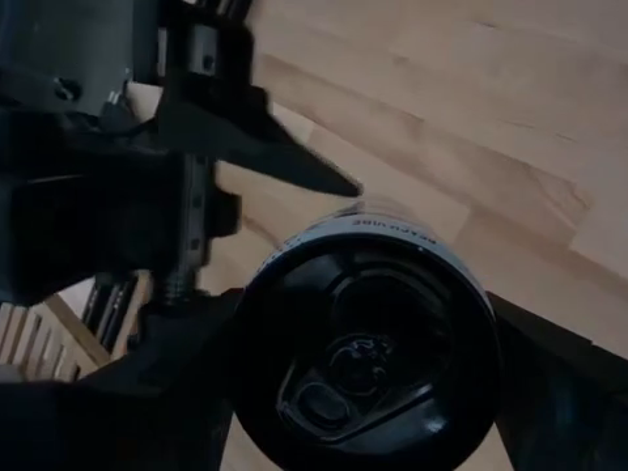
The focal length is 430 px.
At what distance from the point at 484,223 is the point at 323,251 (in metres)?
0.307

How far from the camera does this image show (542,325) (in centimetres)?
8.2

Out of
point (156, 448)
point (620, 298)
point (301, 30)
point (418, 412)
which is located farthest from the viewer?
point (301, 30)

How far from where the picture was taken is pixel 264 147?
0.160 m

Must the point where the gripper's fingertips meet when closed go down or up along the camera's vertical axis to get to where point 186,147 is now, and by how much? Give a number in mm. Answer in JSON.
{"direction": "up", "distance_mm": 54}

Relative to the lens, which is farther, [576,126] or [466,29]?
[466,29]

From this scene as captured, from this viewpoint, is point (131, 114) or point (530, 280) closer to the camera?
point (530, 280)

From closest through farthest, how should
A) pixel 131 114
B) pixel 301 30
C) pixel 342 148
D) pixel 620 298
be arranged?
pixel 620 298
pixel 342 148
pixel 301 30
pixel 131 114

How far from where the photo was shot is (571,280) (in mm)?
316

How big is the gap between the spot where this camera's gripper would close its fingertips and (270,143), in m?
0.081

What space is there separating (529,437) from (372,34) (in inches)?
16.70

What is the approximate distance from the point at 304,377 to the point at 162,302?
134 mm

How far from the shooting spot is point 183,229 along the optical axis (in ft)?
0.657

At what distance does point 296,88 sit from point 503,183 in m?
0.250

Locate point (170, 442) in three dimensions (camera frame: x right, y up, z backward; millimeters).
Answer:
(-20, -30, -60)

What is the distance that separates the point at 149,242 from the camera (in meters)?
0.195

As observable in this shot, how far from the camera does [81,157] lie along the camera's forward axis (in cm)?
17.3

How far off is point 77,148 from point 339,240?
5.41 inches

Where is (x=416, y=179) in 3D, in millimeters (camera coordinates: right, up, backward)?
(95, 52, -391)

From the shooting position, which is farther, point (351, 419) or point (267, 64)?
point (267, 64)

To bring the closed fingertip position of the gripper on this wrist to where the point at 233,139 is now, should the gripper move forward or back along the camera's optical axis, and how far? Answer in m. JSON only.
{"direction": "forward", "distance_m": 0.054}

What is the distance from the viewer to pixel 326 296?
0.085 metres

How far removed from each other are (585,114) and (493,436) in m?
0.266

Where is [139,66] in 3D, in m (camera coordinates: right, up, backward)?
(-0.069, 0.067, -0.169)

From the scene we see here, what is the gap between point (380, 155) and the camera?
0.413 meters

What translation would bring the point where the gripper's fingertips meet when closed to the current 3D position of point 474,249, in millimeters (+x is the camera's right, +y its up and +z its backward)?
(123, 8, -249)

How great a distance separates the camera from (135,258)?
0.193 meters
